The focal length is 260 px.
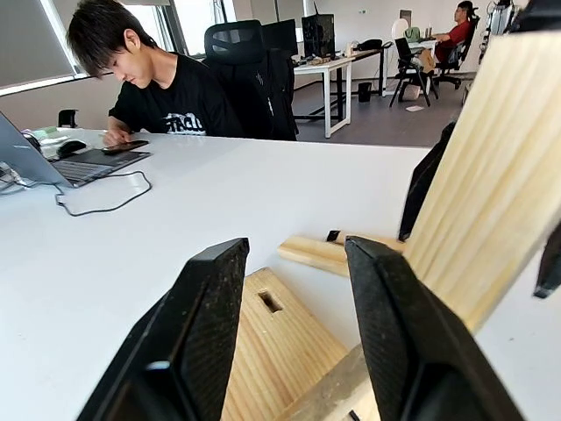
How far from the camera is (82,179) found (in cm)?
69.0

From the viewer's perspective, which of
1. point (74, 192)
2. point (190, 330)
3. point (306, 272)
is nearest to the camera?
point (190, 330)

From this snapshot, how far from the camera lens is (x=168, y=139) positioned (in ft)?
3.19

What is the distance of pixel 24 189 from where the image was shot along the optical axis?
727 mm

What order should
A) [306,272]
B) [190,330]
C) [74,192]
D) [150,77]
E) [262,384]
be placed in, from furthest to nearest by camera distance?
1. [150,77]
2. [74,192]
3. [306,272]
4. [262,384]
5. [190,330]

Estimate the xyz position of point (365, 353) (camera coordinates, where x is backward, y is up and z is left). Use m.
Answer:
(-0.078, -0.037, -0.023)

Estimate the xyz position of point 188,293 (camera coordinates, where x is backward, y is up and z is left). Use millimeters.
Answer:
(-63, -16, 24)

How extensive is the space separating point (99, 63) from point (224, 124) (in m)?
0.41

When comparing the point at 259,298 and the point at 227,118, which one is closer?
the point at 259,298

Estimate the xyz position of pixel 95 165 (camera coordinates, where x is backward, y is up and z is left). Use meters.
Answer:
(-0.790, 0.182, 0.574)

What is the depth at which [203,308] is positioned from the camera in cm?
6.1

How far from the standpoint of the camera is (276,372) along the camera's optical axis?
0.21m

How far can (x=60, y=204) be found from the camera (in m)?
0.60

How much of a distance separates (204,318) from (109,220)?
21.35 inches

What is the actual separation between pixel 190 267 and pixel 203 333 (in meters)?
0.02

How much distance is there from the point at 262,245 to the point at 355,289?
0.30 m

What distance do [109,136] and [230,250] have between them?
1.13 m

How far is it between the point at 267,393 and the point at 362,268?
0.17 metres

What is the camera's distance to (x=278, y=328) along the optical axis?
0.24 metres

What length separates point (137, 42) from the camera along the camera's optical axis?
2.768 feet

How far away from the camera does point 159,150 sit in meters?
0.89

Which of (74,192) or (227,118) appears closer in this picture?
(74,192)

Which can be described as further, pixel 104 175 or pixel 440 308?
pixel 104 175
